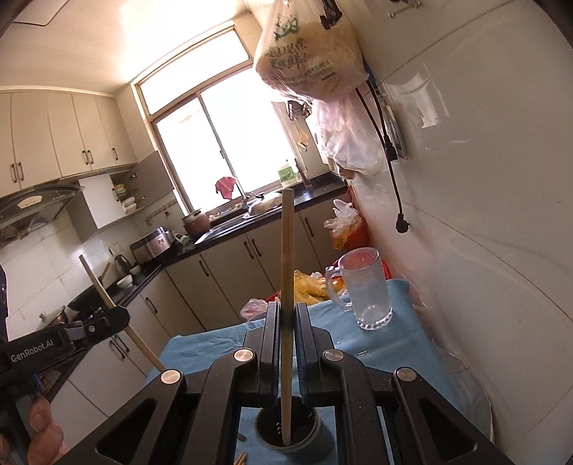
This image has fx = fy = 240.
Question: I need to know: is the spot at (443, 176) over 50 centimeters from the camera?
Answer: No.

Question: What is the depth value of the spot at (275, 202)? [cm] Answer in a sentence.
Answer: The distance between the lens and the spot at (275, 202) is 161.3 centimeters.

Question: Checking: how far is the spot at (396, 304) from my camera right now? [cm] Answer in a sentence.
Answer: Relative to the camera, the spot at (396, 304) sits at a depth of 45.4 centimeters.

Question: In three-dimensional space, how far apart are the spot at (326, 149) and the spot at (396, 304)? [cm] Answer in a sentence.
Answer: Taking depth into account, the spot at (326, 149) and the spot at (396, 304) are 43.0 centimeters apart.

